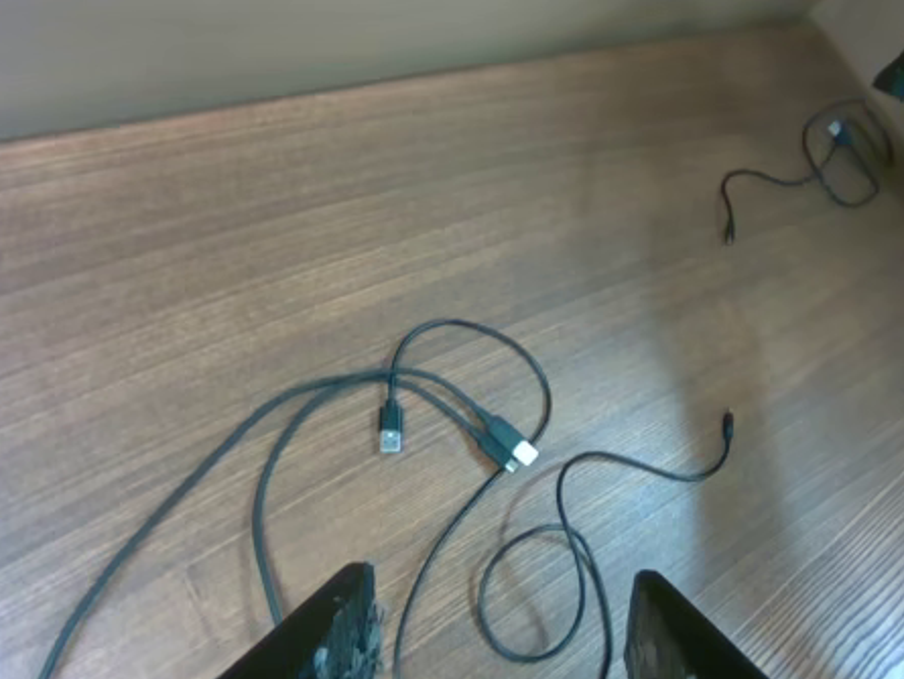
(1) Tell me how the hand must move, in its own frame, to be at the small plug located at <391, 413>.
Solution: left 3.0 inches, then down 5.6 inches, then forward 11.6 inches
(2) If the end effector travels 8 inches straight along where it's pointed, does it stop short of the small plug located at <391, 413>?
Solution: yep
